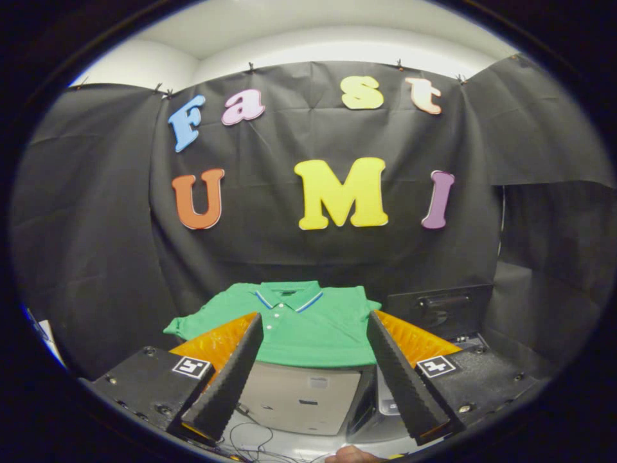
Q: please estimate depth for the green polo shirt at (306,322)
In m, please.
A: around 0.365 meters
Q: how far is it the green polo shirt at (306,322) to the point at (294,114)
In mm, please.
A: around 868 millimeters
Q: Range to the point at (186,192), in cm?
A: around 90.3 centimeters
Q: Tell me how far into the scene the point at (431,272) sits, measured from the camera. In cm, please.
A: around 88.9 centimeters
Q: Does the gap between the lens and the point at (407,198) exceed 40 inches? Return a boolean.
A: false
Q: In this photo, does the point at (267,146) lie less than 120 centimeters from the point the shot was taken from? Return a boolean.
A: true
